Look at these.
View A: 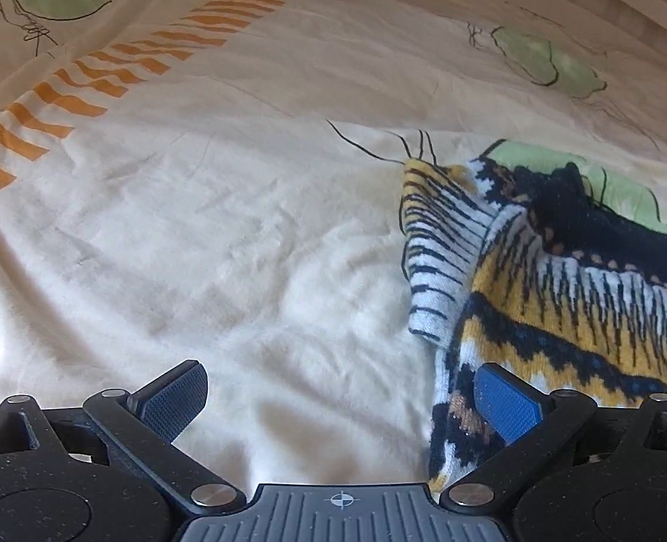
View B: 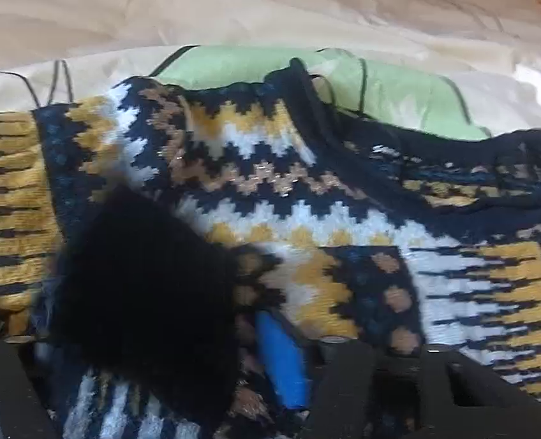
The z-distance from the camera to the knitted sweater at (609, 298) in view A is 23.5 centimeters.
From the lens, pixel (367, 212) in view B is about 20.1 centimeters away.
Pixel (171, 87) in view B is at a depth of 22.1 centimeters.
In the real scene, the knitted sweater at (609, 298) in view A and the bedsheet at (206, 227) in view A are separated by 24.2 centimeters, point to point.
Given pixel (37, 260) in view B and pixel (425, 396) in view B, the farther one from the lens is pixel (37, 260) in view B.
